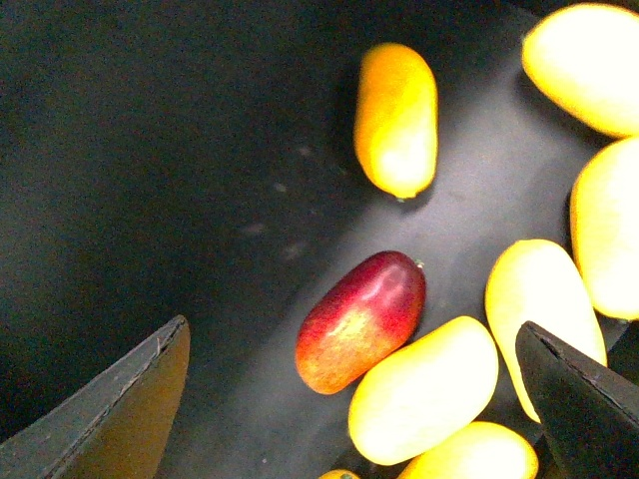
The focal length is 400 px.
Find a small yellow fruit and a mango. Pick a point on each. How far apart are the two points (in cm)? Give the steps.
Small yellow fruit: pixel (395, 114), depth ≈ 27.1 cm
Mango: pixel (426, 391), depth ≈ 23.6 cm
Offset across the image ≈ 17.7 cm
Depth offset = 27.1 − 23.6 = 3.5 cm
Straight-line distance = √(offset across the image² + depth offset²) = √(17.7² + 3.5²) = 18.0 cm
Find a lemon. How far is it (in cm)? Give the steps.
Location: (604, 199)
Opposite edges: (604, 148), (604, 313)
Apparent size = 313 − 148 = 165 px
Real size ≈ 10.3 cm
Distance from the camera = focal length × real size ÷ apparent size = 400 × 10.3 ÷ 165 = 25.0 cm
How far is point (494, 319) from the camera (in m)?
0.249
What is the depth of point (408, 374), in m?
0.241
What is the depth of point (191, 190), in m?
0.348
